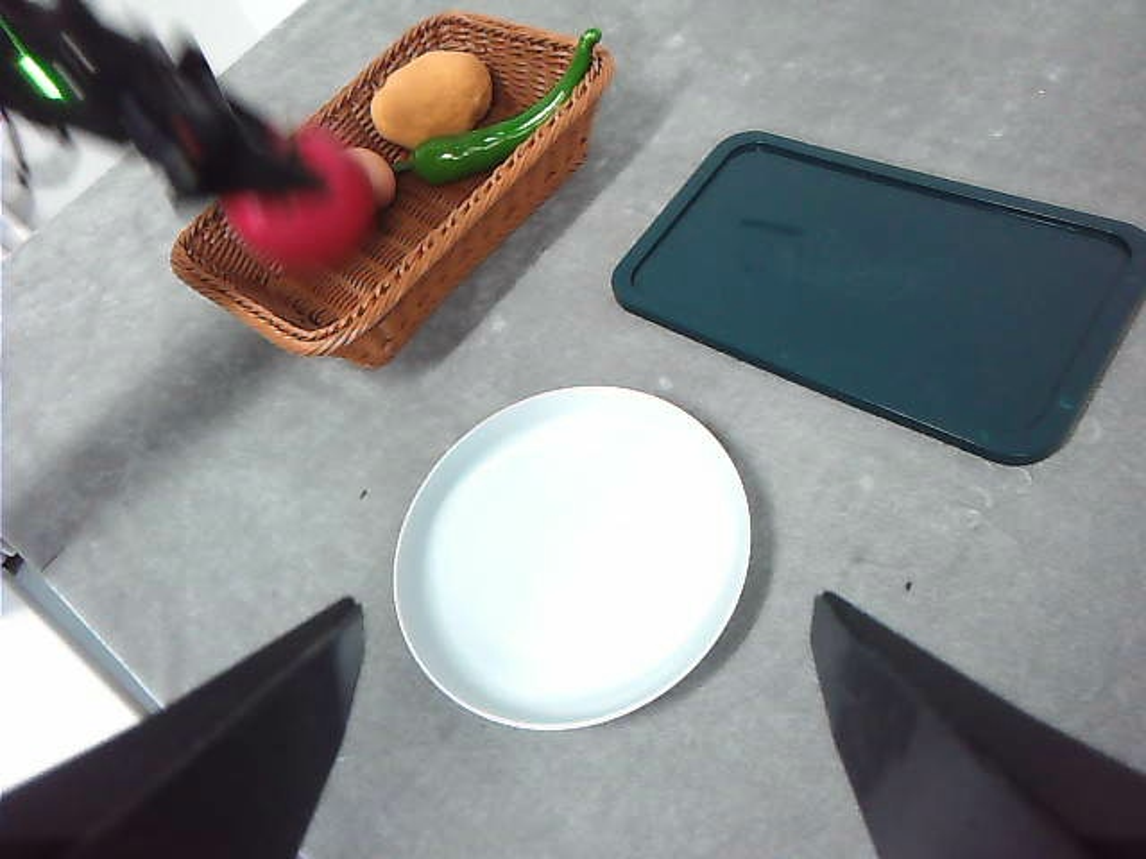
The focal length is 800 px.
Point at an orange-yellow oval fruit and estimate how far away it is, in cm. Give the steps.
Position in the image: (430, 99)
Edges: (371, 117), (489, 77)
Apparent size = √((489 − 371)² + (117 − 77)²) = 125 px
Physical size ≈ 9.1 cm
Distance = focal length × physical size ÷ apparent size = 800 × 9.1 ÷ 125 = 58.2 cm
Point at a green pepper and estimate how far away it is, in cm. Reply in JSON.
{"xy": [507, 122], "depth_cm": 55.7}
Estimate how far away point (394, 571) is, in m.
0.422
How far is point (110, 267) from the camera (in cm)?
67.2
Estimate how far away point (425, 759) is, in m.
0.384
